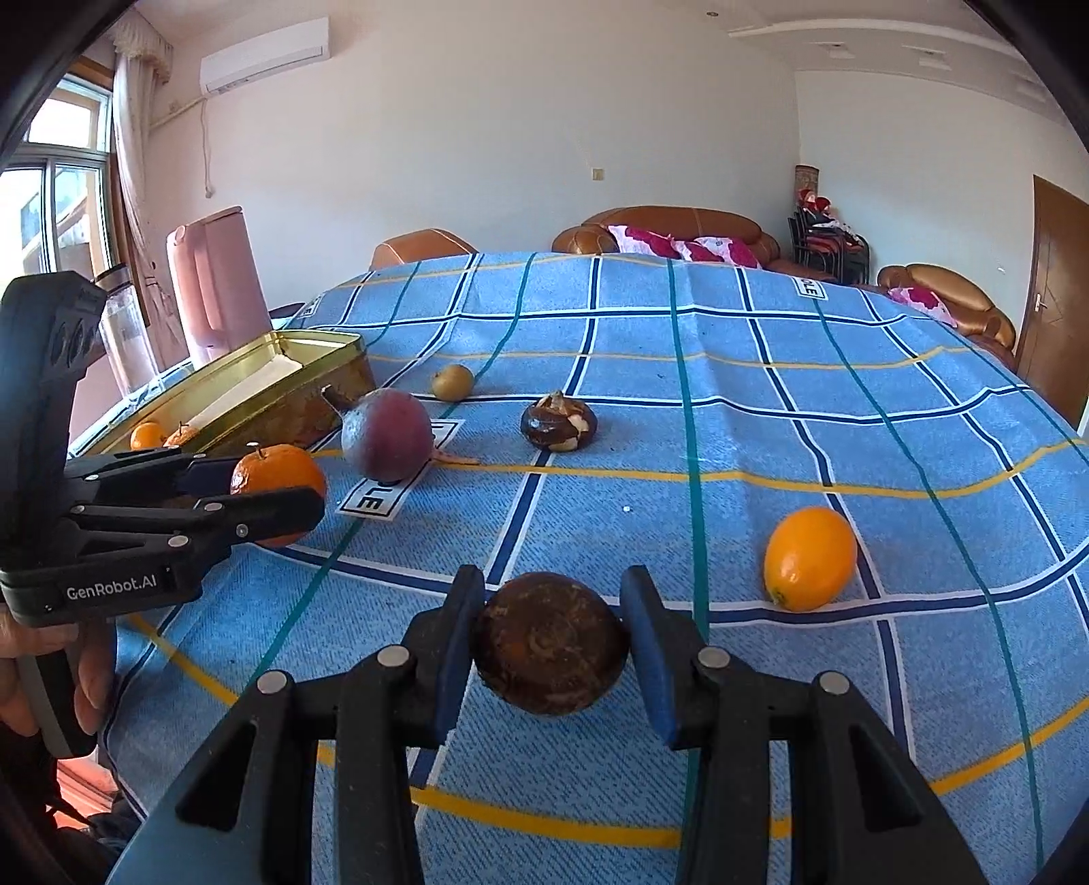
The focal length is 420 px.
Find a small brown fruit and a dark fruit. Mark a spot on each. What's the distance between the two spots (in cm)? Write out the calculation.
Small brown fruit: pixel (451, 382), depth ≈ 27.3 cm
Dark fruit: pixel (550, 647), depth ≈ 9.3 cm
Offset in the image plane ≈ 12.0 cm
Depth offset = 27.3 - 9.3 = 18.0 cm
Straight-line distance = √(offset in the image plane² + depth offset²) = √(12.0² + 18.0²) = 21.6 cm
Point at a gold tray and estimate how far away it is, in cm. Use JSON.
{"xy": [293, 413], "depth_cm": 23.6}
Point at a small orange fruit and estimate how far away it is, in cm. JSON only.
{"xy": [810, 554], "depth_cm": 12.0}
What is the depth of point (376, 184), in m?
1.877
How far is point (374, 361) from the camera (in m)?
0.373
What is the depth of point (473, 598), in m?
0.103
